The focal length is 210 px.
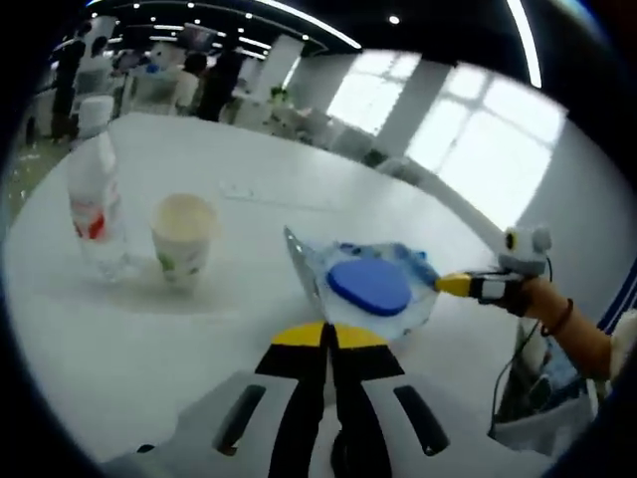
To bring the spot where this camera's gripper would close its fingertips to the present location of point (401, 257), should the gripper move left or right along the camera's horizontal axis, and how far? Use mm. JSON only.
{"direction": "right", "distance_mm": 97}

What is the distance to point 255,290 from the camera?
0.751 ft

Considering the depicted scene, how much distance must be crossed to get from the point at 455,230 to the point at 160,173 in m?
1.32

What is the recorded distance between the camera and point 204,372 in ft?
0.42

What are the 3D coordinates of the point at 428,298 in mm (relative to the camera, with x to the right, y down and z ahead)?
(119, 76, 221)

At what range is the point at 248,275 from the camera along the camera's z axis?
0.791ft

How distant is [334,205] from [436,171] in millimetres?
2291

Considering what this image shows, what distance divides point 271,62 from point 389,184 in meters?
4.97

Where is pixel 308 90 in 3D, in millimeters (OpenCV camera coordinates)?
(-493, -3747, 4587)

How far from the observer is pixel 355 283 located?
0.19 metres

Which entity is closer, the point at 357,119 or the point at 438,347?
the point at 438,347

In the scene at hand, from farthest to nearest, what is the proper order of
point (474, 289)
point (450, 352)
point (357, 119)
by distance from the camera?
point (357, 119) → point (450, 352) → point (474, 289)

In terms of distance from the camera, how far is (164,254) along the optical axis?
14.0cm

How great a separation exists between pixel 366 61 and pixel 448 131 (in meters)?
2.52

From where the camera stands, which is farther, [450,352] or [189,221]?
[450,352]

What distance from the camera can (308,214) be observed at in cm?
42.6

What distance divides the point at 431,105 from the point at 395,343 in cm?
303.4

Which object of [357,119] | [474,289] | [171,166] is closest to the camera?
[474,289]

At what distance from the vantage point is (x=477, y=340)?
12.74 inches

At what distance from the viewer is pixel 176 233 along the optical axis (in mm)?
151

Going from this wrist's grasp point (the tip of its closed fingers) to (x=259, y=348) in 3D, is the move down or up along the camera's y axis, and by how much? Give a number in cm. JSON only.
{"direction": "down", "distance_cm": 5.9}

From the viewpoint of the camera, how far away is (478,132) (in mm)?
1771

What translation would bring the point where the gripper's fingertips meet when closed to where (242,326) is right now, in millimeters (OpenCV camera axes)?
(-82, 41, 61)

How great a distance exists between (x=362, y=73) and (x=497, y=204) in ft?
11.14

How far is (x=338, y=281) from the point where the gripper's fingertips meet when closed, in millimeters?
60

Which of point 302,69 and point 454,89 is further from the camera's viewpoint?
point 302,69

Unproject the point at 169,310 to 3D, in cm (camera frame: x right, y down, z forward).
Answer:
(-15.3, 7.4, 15.4)
